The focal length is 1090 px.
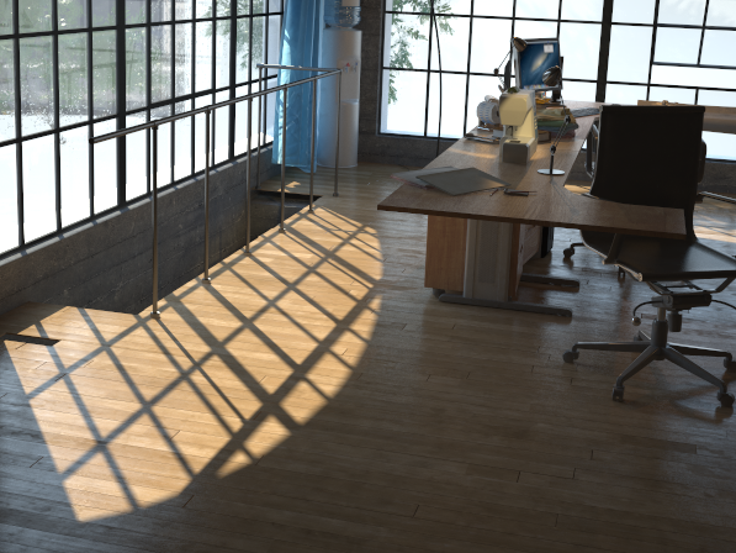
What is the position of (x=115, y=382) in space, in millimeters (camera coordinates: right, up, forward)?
(-904, -375, 3927)

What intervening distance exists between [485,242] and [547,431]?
54.9 inches

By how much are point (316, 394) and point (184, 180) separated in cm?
282

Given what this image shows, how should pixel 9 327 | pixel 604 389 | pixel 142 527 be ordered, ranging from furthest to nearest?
1. pixel 9 327
2. pixel 604 389
3. pixel 142 527

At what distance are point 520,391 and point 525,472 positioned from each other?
0.65 metres

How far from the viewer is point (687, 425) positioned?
3764mm

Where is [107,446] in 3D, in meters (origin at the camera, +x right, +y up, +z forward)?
(-0.81, -0.52, 3.42)

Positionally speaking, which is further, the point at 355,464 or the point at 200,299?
the point at 200,299

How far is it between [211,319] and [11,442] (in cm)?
134

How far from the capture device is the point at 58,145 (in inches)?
195

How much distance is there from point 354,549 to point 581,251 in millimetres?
3474

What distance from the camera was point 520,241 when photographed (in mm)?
5014

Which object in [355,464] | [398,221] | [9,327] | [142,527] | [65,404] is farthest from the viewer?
[398,221]

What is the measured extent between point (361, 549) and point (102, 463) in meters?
0.89

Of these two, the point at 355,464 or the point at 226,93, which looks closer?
the point at 355,464

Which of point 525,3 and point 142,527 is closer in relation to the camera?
point 142,527

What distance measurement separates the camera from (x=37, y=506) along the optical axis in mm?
3039

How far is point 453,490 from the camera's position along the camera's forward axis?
3.23 meters

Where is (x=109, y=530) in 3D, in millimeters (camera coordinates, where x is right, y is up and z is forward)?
(-686, -668, 2936)

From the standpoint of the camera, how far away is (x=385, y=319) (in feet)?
15.5

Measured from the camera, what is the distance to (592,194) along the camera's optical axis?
13.7 feet

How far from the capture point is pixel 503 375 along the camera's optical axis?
4.14 m

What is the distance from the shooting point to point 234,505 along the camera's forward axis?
10.1 ft
